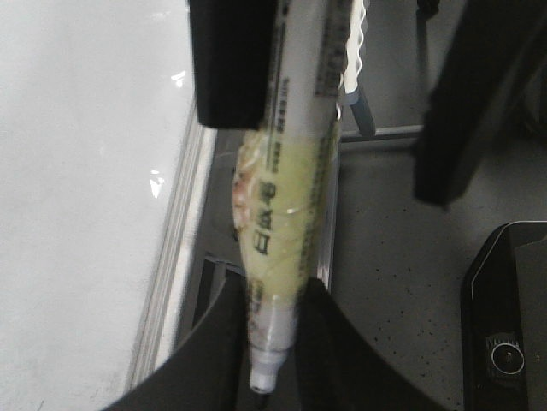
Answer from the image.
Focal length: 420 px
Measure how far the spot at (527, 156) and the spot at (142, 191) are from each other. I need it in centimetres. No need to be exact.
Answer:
108 cm.
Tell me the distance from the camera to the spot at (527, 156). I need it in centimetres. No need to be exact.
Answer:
105 cm.
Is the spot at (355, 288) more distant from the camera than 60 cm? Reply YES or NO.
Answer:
YES.
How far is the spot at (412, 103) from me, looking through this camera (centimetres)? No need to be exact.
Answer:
116 cm.
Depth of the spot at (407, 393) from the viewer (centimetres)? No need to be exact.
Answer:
7 cm.
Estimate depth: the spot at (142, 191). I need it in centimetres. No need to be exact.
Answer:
23 cm.
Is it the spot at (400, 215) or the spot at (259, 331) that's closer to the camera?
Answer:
The spot at (259, 331).
